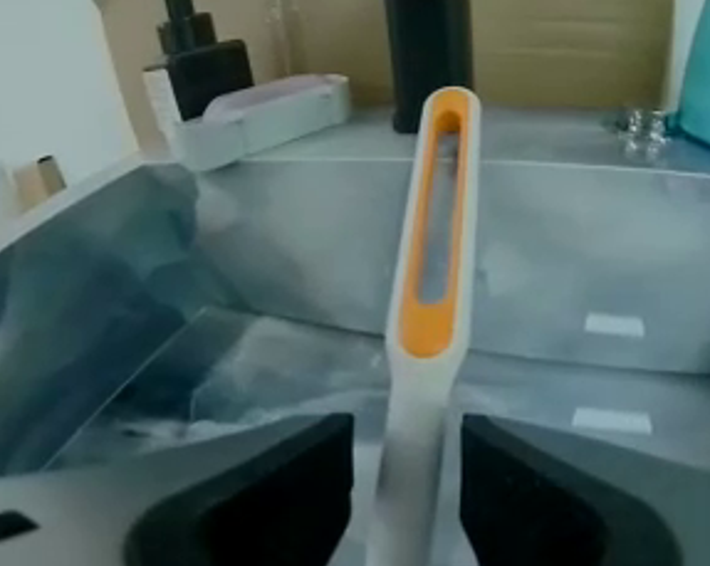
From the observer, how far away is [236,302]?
308 millimetres

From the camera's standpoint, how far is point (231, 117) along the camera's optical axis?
0.199m

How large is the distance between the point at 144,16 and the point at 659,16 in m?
0.493

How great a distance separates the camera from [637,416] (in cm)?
16.8

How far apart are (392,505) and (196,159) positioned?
0.199m

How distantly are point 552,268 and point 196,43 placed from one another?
0.287 metres

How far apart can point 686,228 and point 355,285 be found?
18.3 cm

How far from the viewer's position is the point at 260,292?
283 mm

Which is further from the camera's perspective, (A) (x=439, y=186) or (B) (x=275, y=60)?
(B) (x=275, y=60)

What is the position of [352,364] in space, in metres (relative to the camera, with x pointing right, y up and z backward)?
(-0.002, -0.054, -0.248)

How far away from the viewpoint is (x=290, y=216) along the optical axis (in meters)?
0.220

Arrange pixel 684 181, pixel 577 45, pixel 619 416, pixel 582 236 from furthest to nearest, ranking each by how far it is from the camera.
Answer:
pixel 577 45 > pixel 619 416 > pixel 582 236 > pixel 684 181

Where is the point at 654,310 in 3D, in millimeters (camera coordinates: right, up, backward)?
(152, -18, -156)

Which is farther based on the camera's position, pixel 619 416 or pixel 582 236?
pixel 619 416

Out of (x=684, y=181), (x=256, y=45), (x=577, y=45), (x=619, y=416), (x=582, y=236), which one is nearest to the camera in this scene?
(x=684, y=181)

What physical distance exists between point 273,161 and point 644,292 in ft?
0.685

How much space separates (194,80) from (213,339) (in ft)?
0.636

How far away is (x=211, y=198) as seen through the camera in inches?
9.53

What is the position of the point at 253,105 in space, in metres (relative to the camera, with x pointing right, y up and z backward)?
(-0.062, 0.102, -0.204)

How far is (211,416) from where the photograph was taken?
0.764ft

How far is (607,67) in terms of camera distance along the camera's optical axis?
0.196 m

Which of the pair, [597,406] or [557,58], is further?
[557,58]

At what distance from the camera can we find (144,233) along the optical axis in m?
0.265
